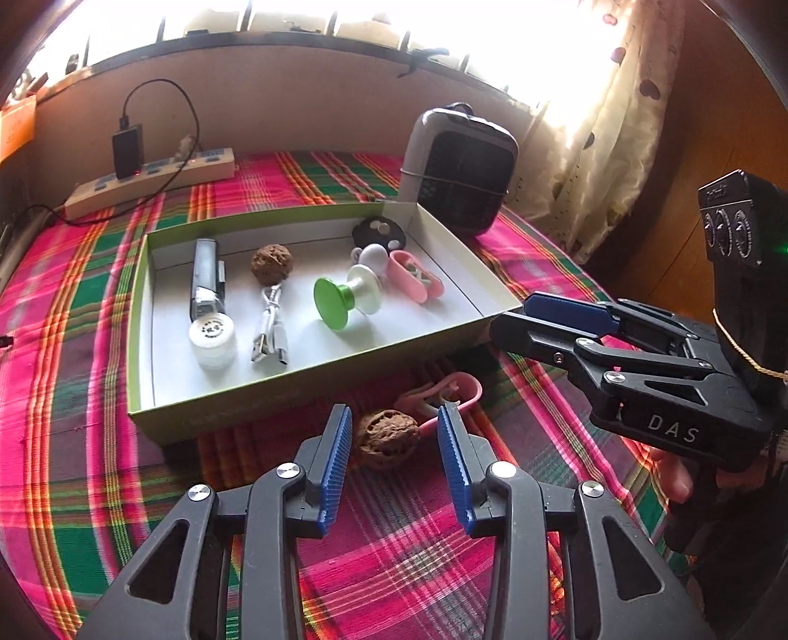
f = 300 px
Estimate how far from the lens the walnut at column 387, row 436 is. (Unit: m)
0.125 m
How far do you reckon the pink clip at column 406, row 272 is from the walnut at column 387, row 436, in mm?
131 mm
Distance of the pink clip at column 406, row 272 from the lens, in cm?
22.0 cm
